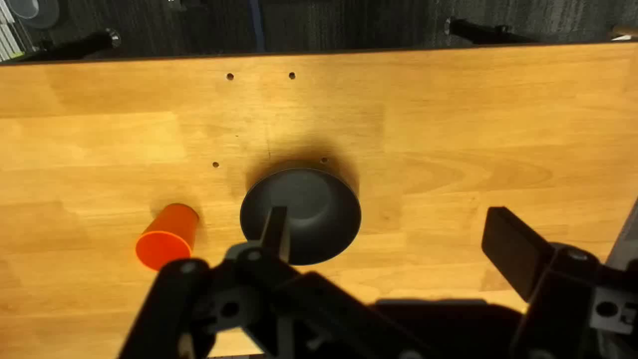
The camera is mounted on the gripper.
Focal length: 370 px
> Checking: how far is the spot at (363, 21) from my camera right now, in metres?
1.266 metres
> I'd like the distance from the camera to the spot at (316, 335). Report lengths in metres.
0.085 metres
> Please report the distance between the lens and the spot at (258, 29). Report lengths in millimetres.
1265 millimetres
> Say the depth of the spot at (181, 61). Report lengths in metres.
0.463 metres
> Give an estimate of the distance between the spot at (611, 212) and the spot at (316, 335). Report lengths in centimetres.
72.1 centimetres
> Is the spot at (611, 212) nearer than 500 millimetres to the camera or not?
no
